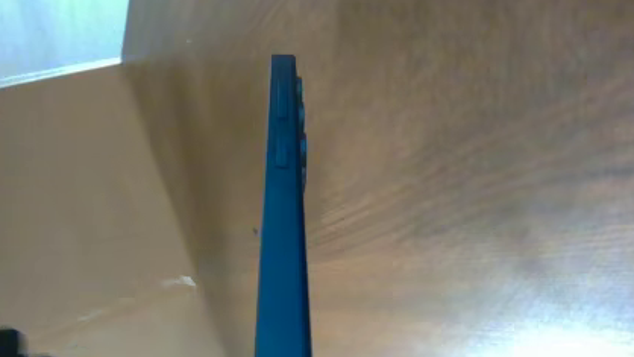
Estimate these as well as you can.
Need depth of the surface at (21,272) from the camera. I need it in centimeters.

74.8

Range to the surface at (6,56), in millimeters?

742

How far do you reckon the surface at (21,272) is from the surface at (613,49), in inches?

32.7

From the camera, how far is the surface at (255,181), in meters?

0.491

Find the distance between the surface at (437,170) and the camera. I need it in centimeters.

26.4

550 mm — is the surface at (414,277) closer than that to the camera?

Yes.

